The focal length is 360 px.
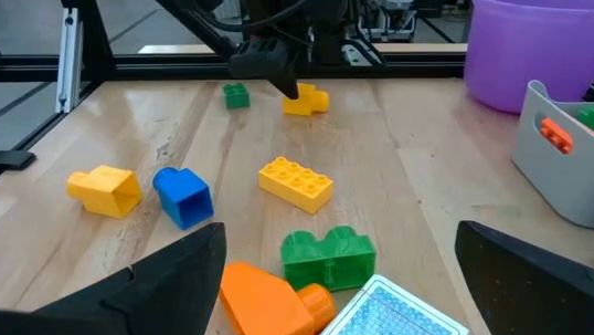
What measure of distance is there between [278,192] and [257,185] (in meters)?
0.031

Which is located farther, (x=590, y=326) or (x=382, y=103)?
(x=382, y=103)

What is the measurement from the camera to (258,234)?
0.297 m

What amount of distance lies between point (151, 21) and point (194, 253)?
12.967ft

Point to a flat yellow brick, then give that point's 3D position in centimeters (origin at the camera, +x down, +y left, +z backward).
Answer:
[295, 181], at (1.3, 0.1, -32.2)

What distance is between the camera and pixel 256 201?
0.332 m

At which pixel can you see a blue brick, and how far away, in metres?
(183,195), 0.291 metres

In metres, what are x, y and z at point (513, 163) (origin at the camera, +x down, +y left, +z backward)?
(-0.005, -0.232, -0.375)

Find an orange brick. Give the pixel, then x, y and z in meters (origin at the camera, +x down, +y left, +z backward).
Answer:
(265,304), at (0.080, 0.018, -0.208)

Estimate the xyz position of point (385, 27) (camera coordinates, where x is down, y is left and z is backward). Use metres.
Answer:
(-0.795, -0.506, -2.028)

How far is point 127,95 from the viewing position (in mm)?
530

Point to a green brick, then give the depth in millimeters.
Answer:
(327,257), 237 millimeters

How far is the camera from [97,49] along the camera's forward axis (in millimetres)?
545

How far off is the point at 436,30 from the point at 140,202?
347.9 centimetres

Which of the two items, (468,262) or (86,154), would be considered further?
(86,154)

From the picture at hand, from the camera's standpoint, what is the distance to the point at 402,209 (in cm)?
32.0

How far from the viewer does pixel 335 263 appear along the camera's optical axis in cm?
23.9

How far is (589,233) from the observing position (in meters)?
0.290

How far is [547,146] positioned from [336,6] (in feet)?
0.776

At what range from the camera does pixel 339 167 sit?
0.375 metres

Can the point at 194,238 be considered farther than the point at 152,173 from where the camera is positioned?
No
